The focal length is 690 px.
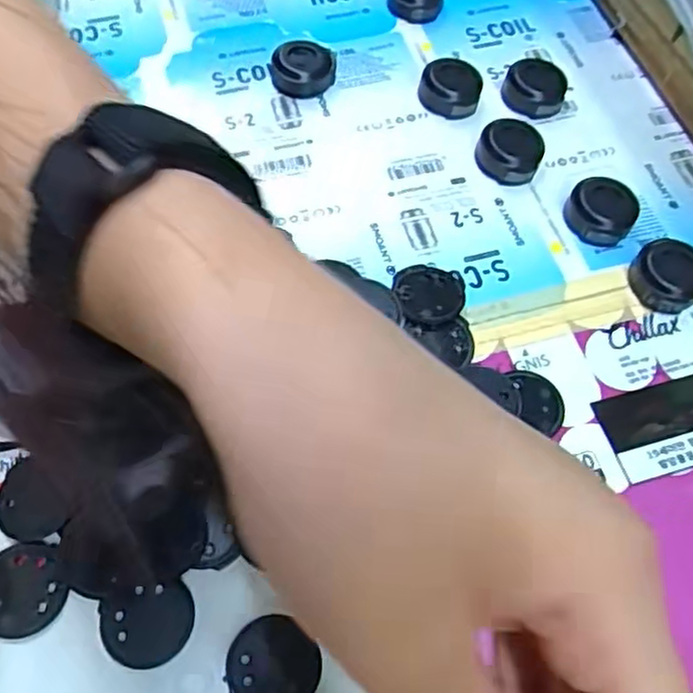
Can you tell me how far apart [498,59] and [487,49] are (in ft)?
0.03

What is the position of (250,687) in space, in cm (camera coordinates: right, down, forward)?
(-3.0, 10.8, 21.8)

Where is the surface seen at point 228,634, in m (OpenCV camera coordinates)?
(-0.039, 0.094, 0.225)

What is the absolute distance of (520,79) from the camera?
1.092 ft

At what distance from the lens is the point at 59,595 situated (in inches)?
8.96

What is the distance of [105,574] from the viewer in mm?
230

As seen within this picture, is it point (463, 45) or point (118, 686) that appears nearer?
point (118, 686)

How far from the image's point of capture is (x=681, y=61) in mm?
328

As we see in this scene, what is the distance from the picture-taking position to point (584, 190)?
0.31 m

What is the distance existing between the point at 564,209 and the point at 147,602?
233 mm

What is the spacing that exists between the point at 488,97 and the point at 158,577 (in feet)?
0.87

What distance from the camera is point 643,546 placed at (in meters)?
0.11

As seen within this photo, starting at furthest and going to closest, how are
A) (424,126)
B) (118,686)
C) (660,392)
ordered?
(424,126) → (660,392) → (118,686)

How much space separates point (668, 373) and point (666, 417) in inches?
0.78

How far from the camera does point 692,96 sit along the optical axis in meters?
0.33

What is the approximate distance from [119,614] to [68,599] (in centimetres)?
1.7

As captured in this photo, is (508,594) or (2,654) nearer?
(508,594)

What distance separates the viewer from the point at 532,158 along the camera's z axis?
1.036ft

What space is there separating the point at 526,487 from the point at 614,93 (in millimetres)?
306

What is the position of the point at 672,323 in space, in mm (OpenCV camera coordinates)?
(134, -10, 285)

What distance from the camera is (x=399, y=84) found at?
0.35 meters

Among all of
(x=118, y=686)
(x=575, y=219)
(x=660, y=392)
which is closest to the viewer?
(x=118, y=686)

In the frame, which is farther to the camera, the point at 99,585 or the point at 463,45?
the point at 463,45
